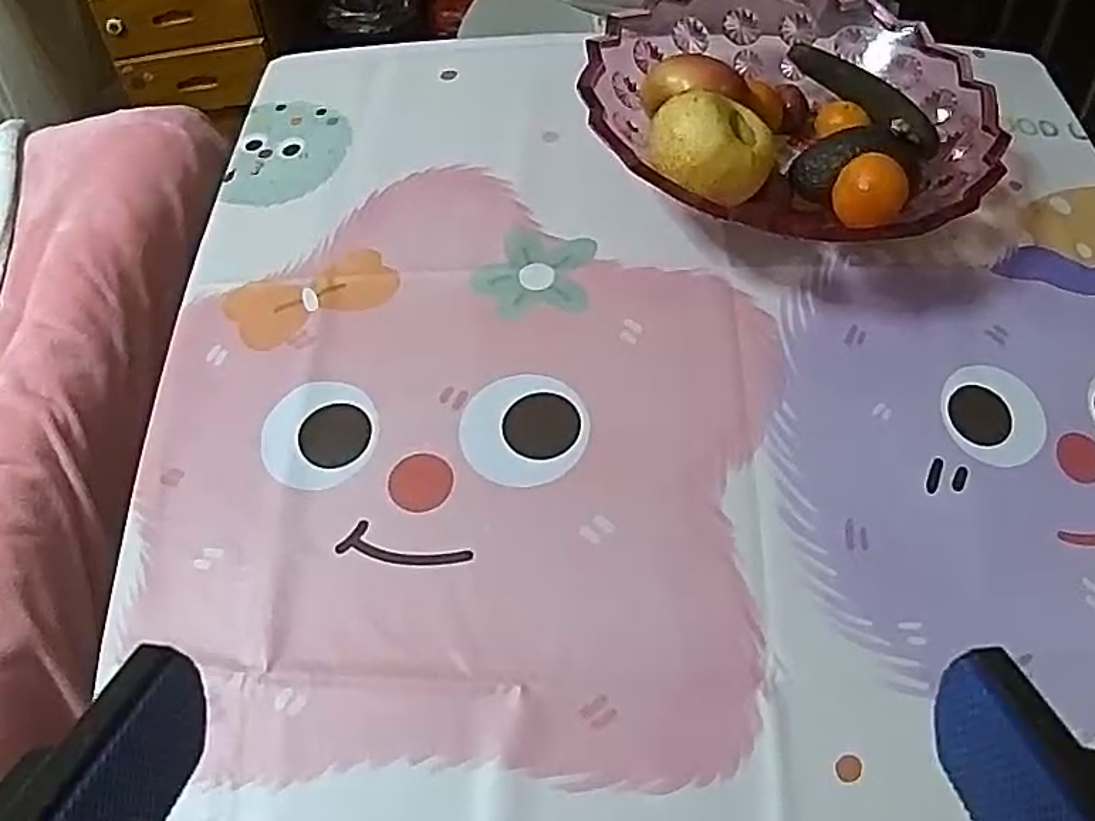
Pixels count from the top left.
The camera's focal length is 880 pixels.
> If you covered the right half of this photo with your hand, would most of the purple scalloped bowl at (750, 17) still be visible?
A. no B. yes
A.
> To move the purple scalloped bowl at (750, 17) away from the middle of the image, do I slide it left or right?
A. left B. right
B.
